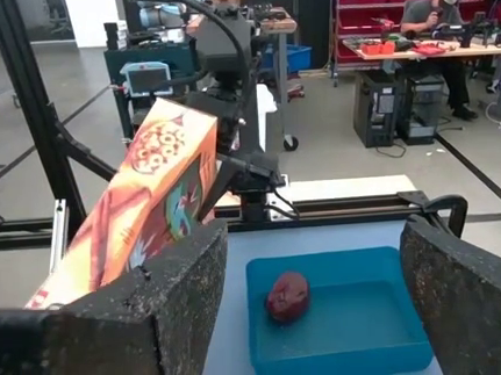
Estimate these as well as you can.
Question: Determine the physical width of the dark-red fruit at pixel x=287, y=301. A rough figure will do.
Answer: 6 cm

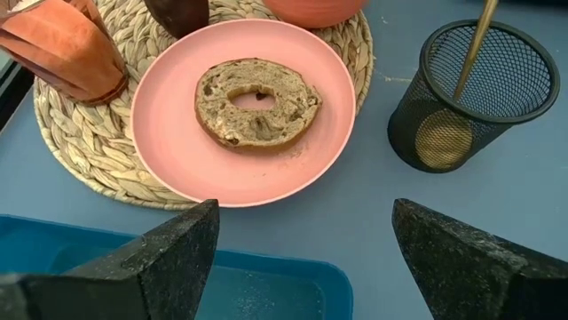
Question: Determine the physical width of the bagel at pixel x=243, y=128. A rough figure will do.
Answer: 11 cm

